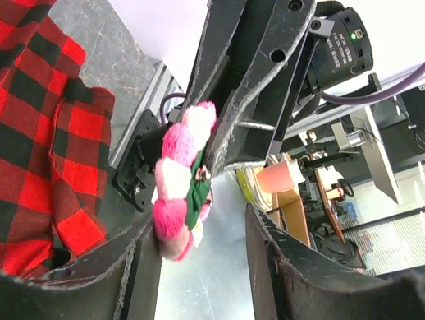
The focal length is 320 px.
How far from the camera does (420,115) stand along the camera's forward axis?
2.845 ft

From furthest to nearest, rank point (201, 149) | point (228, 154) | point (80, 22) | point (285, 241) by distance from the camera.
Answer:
point (80, 22), point (228, 154), point (201, 149), point (285, 241)

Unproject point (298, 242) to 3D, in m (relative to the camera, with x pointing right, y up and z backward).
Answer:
(0.026, -0.025, -0.098)

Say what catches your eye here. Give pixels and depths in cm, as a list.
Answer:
- brooch (181, 180): 11.7 cm

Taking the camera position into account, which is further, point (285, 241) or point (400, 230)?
point (400, 230)

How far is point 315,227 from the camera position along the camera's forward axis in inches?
160.38

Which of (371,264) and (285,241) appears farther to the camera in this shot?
(371,264)

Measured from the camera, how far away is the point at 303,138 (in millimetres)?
1352

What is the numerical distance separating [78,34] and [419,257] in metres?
4.524

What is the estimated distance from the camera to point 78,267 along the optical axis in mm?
77

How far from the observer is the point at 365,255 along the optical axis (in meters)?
4.063

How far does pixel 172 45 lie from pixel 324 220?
3.674 metres

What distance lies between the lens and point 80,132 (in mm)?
385

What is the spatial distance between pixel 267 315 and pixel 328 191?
3567mm

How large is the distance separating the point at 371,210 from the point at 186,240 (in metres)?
4.567

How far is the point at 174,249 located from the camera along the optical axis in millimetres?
125

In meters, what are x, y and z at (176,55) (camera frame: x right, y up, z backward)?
(-0.083, 0.236, -0.733)

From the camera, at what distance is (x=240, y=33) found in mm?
191
